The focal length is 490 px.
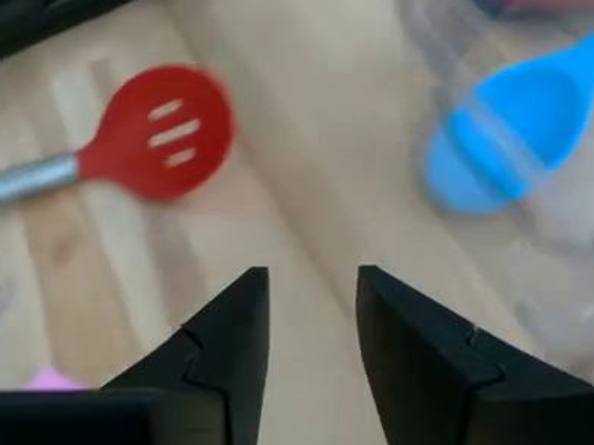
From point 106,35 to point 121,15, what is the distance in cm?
2.1

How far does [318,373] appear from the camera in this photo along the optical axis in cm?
23.0

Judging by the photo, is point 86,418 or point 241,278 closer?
point 86,418

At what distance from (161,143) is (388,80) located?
0.143 m

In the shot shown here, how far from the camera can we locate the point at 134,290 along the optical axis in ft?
0.842

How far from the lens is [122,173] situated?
0.282 m

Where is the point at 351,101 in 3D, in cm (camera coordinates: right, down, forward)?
(3.3, -7.4, 29.9)

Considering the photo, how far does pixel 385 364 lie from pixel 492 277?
0.171 m

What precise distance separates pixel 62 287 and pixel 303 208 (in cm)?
13.8

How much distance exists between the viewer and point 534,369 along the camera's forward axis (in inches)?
2.57

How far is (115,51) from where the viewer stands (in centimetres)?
33.9

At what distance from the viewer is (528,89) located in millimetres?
247

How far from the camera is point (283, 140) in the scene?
0.290 m

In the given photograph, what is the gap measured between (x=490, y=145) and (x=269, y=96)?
134 millimetres

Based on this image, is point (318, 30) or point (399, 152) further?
point (318, 30)

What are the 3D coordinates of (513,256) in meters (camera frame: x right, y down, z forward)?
(0.106, 0.016, 0.246)

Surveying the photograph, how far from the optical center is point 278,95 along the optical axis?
1.004ft

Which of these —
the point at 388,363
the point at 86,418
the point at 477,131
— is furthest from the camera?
the point at 477,131

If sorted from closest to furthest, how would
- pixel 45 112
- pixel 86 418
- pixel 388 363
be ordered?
pixel 86 418 → pixel 388 363 → pixel 45 112

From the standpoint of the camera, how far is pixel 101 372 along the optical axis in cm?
24.0

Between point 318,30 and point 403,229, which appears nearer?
point 403,229

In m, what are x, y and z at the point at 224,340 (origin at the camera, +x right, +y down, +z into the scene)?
(-0.011, 0.017, 0.072)

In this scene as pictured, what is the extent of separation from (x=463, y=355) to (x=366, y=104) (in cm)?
24.5
